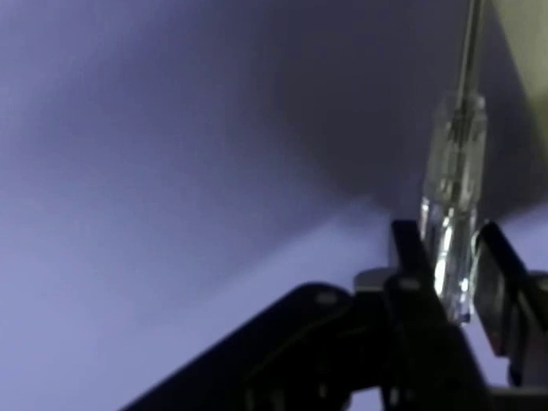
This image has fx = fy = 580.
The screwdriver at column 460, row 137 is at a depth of 15cm.
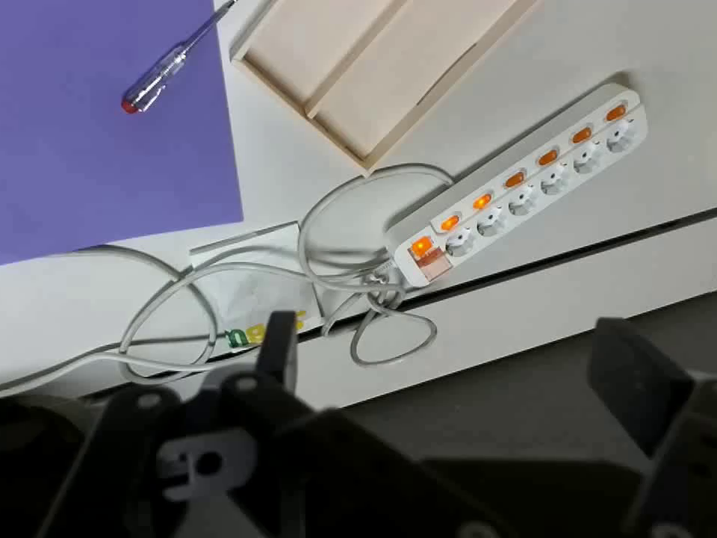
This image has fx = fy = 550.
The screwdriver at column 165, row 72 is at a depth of 48cm.
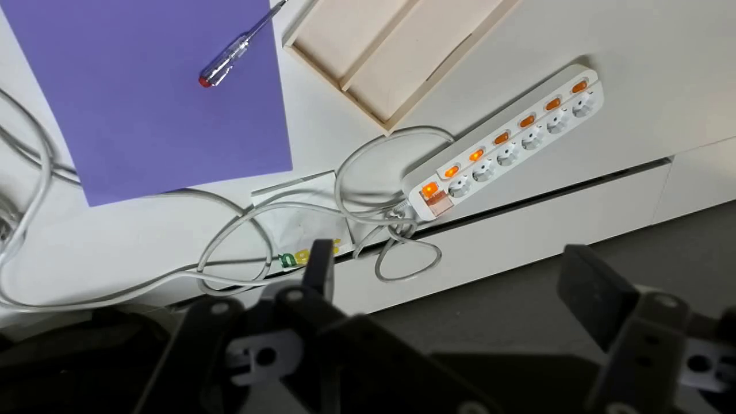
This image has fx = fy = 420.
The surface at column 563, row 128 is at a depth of 62cm.
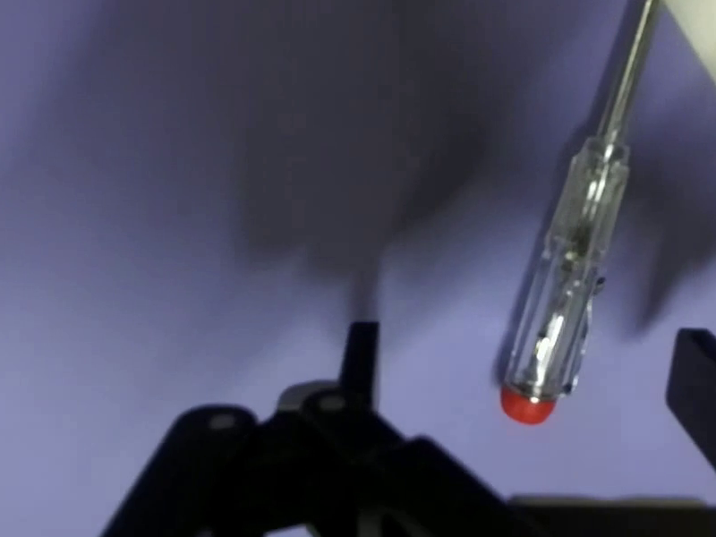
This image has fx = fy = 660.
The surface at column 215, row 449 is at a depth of 11cm.
